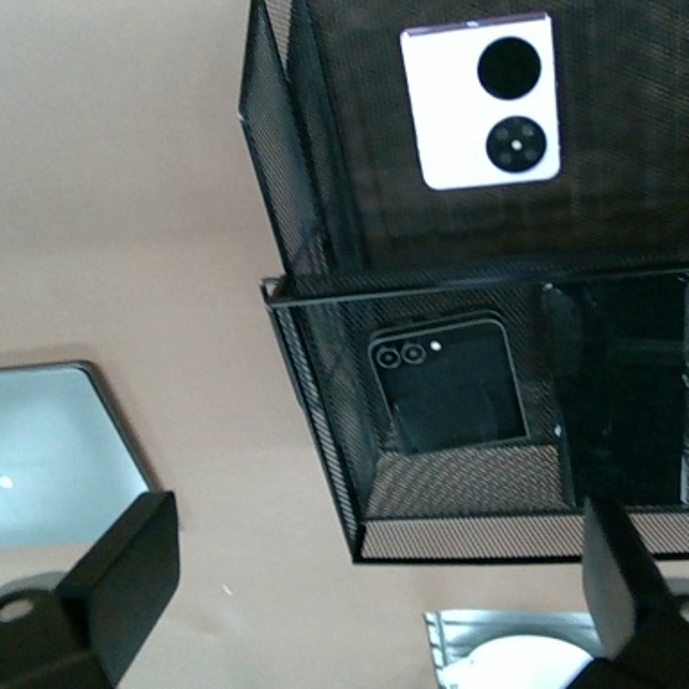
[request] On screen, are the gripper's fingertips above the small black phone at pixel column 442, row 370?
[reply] No
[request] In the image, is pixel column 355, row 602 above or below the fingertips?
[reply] Below
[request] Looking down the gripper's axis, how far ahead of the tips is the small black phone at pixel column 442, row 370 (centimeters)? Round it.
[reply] Approximately 20 centimeters
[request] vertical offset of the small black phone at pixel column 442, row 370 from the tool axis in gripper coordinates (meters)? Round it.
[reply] Down: 0.02 meters
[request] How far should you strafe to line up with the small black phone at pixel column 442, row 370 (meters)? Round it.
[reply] Right: 0.02 meters
